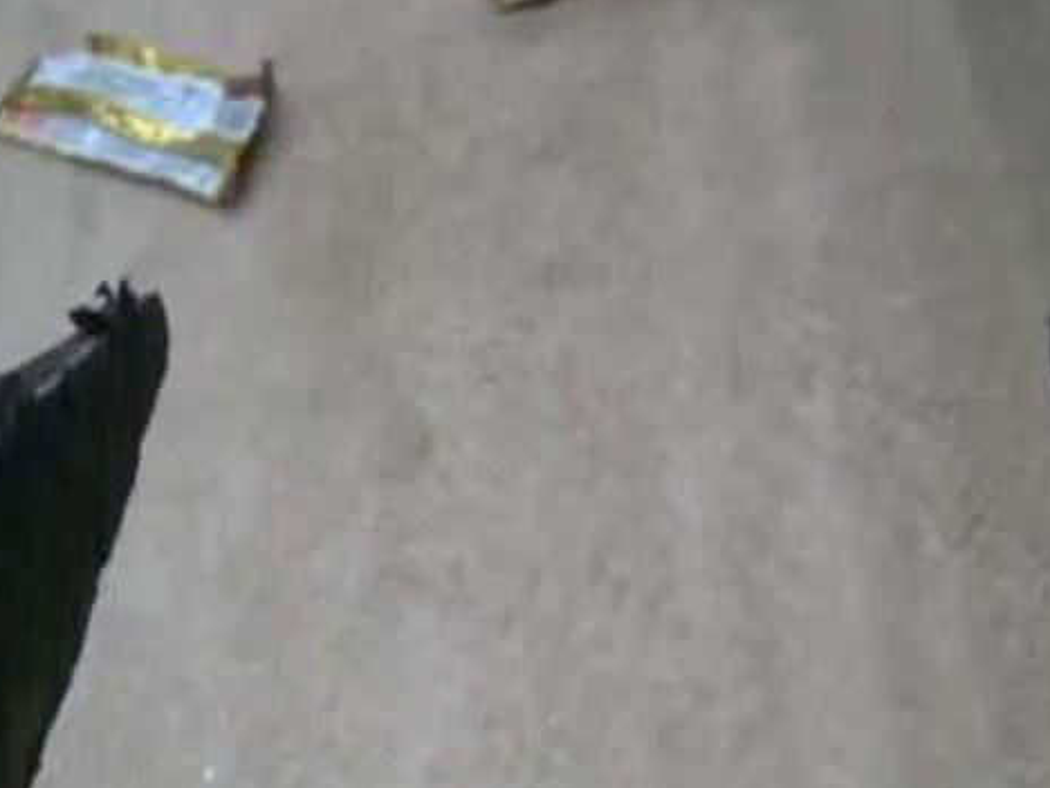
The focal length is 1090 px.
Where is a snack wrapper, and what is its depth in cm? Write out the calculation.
Pixel: (133, 115)
Opposite edges: (111, 172), (152, 46)
Span in the image = √((152 − 111)² + (172 − 46)²) = 133 px
True span ≈ 7.5 cm
Distance = focal length × true span / span in the image = 1090 × 7.5 / 133 = 61.5 cm
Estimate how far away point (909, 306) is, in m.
0.459
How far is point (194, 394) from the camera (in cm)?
51.6
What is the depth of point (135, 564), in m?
0.470
